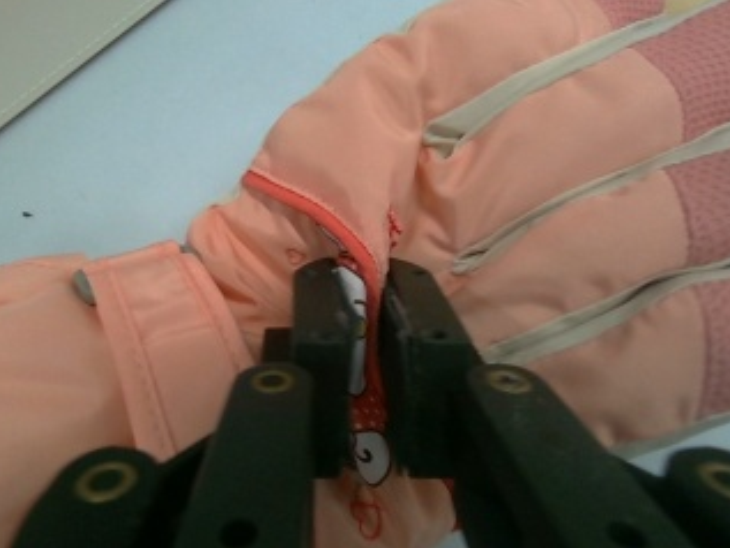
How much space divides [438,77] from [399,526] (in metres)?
0.102

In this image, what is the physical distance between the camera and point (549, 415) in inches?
2.53

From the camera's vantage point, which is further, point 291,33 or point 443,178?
point 291,33

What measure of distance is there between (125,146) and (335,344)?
11.7 centimetres

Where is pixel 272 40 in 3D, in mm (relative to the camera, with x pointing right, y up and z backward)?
(-32, 81, -171)

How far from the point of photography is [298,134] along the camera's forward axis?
10.7 cm

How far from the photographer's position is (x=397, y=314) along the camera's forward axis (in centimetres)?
8.6

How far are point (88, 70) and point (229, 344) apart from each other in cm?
12.6

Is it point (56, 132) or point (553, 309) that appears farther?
point (56, 132)

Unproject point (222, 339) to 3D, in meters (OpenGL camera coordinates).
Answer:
(-0.029, -0.013, -0.098)

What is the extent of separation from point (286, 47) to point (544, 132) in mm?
92

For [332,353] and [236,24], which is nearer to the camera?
[332,353]

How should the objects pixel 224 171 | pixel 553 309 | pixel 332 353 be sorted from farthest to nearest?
1. pixel 224 171
2. pixel 553 309
3. pixel 332 353

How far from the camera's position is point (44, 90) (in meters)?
0.158

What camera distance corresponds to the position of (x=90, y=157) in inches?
5.92

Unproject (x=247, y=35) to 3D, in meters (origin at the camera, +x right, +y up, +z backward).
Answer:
(-0.041, 0.083, -0.171)

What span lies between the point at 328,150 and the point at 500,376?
0.193 feet

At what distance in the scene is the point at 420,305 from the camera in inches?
3.43

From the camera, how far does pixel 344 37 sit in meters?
0.172

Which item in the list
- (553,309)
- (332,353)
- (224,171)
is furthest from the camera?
(224,171)

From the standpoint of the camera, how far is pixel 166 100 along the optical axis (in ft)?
0.524

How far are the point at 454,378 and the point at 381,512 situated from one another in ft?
0.109

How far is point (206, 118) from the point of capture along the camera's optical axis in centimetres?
15.7
